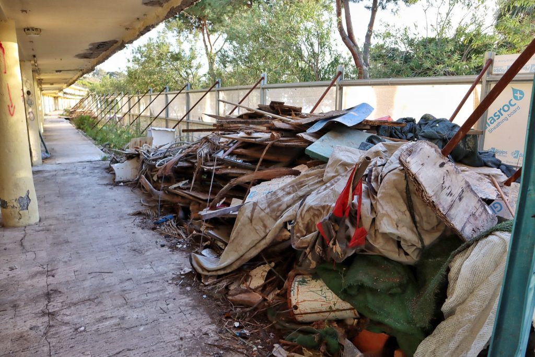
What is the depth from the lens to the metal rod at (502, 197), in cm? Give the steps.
Edges: (490, 175), (514, 217)
Physical size across the line of sight ~ 41.9 cm
Size in pixels = sqrt((514 - 490)**2 + (217 - 175)**2) = 48 px
Focal length ~ 400 px
Distance = focal length * physical size / size in pixels = 400 * 41.9 / 48 = 349.2 cm
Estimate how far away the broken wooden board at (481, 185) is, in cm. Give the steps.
Edges: (470, 170), (492, 200)
Physical size across the line of sight ~ 34.1 cm
Size in pixels = sqrt((492 - 470)**2 + (200 - 170)**2) = 37 px
Distance = focal length * physical size / size in pixels = 400 * 34.1 / 37 = 368.6 cm
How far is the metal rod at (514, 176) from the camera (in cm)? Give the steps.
Edges: (503, 184), (521, 168)
Physical size across the line of sight ~ 22.0 cm
Size in pixels = sqrt((521 - 503)**2 + (184 - 168)**2) = 24 px
Distance = focal length * physical size / size in pixels = 400 * 22.0 / 24 = 366.7 cm
